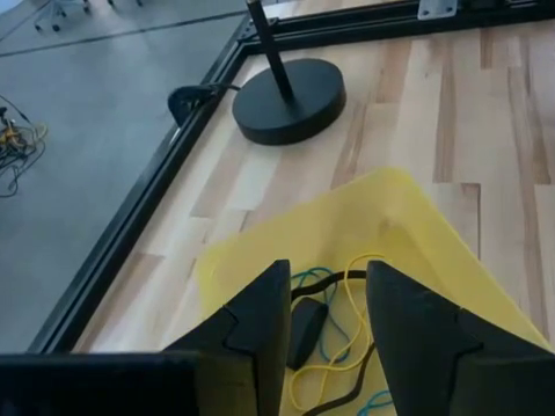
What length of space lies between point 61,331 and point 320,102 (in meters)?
0.373

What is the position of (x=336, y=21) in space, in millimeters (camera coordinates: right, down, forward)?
(96, -302, 604)

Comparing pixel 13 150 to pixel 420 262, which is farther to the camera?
pixel 13 150

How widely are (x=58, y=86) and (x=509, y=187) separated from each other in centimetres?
360.8

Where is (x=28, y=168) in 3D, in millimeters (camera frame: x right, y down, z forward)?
(-1585, -251, 2452)

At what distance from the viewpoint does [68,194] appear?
2.127 metres

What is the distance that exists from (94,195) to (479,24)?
6.547ft

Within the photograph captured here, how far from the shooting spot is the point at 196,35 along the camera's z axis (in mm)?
2982

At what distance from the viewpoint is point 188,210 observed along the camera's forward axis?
1.476 ft

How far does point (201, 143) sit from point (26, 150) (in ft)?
8.721

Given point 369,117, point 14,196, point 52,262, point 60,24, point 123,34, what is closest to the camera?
point 369,117

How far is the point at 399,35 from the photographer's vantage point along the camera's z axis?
1.755 ft

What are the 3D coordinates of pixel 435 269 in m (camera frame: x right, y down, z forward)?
(0.130, 0.051, 0.303)

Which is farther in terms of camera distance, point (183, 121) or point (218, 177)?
point (183, 121)

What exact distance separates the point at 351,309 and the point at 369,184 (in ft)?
0.343

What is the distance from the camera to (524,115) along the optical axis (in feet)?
1.233

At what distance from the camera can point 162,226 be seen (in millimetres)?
446

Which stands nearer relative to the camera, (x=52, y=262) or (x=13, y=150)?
(x=52, y=262)

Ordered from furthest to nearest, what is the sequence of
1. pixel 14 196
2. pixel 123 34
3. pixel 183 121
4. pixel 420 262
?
pixel 123 34
pixel 14 196
pixel 183 121
pixel 420 262

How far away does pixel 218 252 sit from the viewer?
1.028 ft

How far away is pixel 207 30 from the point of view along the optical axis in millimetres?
2970

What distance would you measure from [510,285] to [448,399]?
268mm

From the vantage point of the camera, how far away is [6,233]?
2.081 metres
